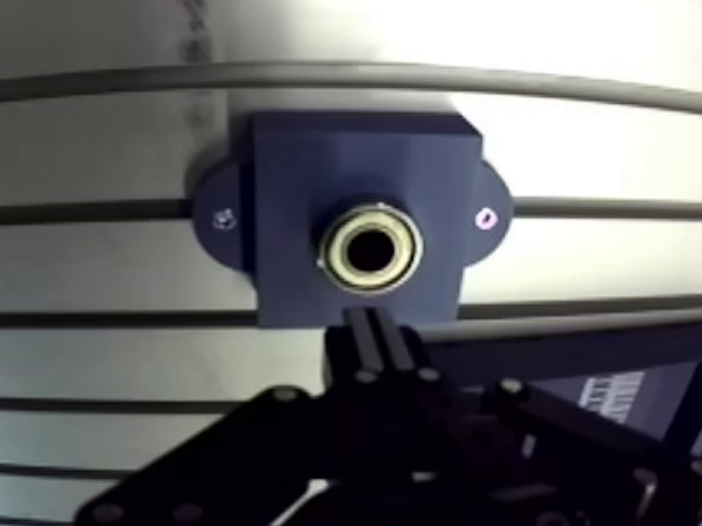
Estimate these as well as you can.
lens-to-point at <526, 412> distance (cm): 12.7
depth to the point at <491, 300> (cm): 26.4
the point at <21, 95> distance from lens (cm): 19.6
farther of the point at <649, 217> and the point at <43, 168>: point at <649, 217>
